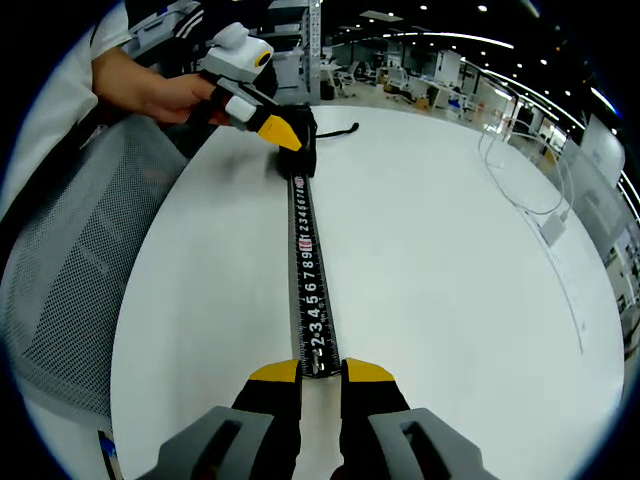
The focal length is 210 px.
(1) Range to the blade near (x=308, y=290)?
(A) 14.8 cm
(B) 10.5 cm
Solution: (A)
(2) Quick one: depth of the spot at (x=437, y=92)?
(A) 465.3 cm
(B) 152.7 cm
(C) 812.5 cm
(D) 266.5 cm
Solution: (D)
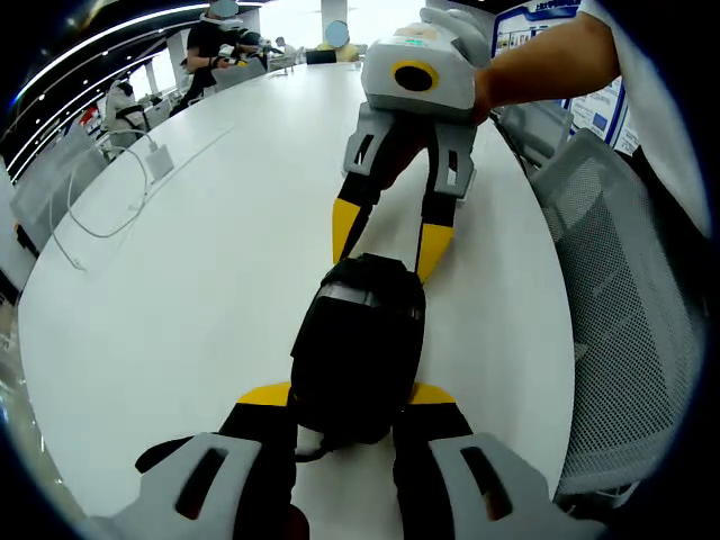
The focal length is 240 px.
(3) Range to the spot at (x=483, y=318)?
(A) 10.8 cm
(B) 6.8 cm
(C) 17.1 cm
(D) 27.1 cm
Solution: (C)
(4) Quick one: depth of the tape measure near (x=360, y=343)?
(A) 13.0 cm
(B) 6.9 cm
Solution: (B)
